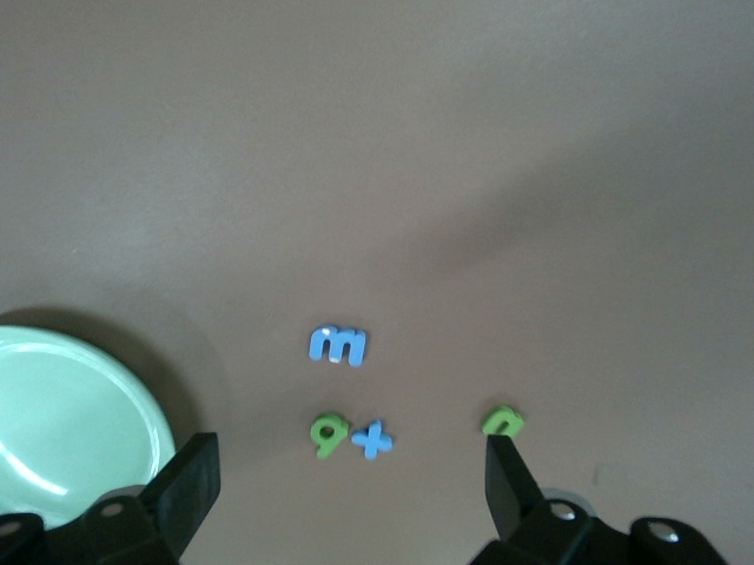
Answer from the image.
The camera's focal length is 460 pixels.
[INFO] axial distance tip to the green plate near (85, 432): 17 cm.
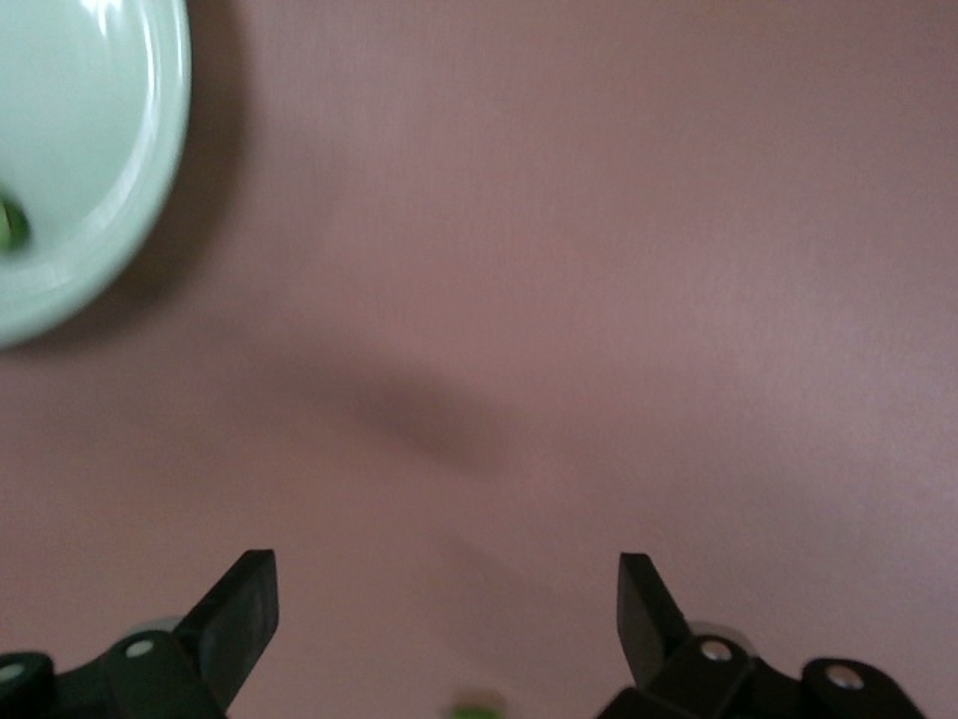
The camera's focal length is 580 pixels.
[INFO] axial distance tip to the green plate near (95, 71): 5 cm.
